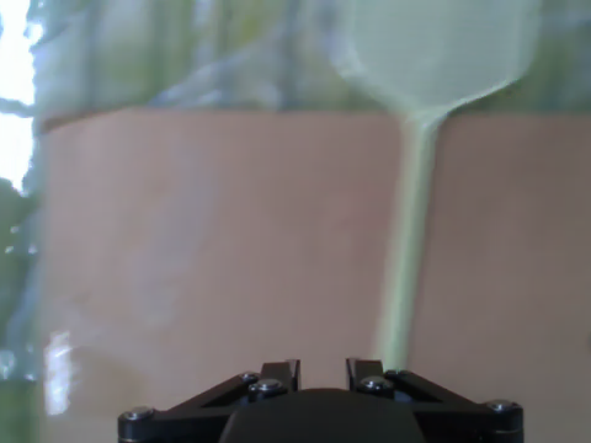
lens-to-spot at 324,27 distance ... 11.7 inches
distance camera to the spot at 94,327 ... 12.4 inches
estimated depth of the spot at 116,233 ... 12.2 inches
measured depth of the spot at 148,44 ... 11.9 inches
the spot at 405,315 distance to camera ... 11.9 inches
